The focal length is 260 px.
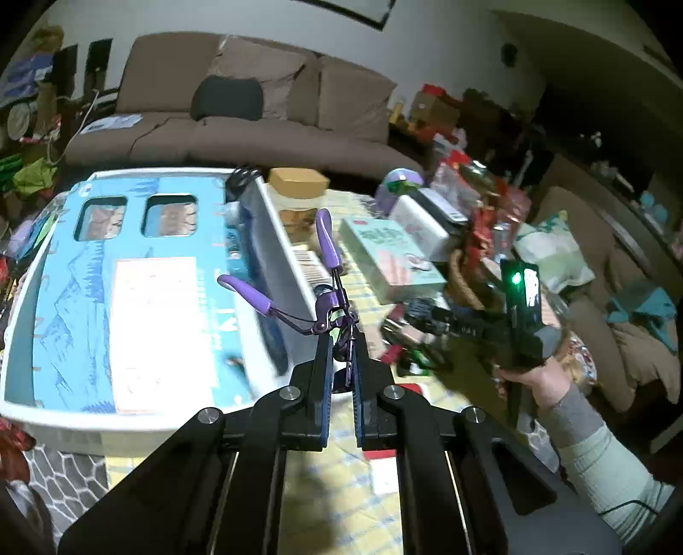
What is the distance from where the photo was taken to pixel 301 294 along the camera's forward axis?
0.26 meters

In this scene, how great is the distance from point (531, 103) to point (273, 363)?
162.09 inches

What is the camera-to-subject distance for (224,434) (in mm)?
63

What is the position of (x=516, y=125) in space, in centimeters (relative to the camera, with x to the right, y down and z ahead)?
(189.4, -160.7, 200.3)

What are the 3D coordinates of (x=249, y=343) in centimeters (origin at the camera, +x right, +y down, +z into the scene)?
(-10.9, 8.1, 29.5)

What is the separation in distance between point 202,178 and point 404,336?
0.35 m

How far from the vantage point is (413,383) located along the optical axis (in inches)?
12.82

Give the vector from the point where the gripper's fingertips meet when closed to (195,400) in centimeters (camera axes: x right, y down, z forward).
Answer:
(-12.0, 7.0, 4.8)

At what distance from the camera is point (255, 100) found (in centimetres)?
111.2

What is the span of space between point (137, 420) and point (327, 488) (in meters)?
0.19

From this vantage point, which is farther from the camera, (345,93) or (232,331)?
(345,93)

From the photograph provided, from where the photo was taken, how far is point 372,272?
1.453 ft

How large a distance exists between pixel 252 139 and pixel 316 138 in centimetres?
35.8

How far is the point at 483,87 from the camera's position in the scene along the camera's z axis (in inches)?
77.25

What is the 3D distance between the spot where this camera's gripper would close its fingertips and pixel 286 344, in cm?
17.8

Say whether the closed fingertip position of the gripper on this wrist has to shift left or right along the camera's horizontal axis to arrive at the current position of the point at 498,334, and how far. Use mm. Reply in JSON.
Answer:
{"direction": "right", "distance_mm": 178}

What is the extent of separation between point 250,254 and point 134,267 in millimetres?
176

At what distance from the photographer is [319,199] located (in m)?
0.44

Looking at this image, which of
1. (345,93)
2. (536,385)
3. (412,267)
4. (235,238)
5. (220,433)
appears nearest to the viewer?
(220,433)

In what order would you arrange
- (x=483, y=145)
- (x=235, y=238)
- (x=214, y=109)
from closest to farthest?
(x=235, y=238)
(x=214, y=109)
(x=483, y=145)

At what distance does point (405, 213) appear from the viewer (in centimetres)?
59.6

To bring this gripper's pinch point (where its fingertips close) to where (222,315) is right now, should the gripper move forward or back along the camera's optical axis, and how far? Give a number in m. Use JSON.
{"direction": "forward", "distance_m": 0.099}

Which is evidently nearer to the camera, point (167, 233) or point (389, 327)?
point (167, 233)

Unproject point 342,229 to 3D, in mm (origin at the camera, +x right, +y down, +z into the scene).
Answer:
(5, -93, 530)

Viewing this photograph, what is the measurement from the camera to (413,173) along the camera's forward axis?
2.300 ft

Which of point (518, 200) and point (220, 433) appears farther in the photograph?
point (518, 200)

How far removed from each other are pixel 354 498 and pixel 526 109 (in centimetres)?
409.1
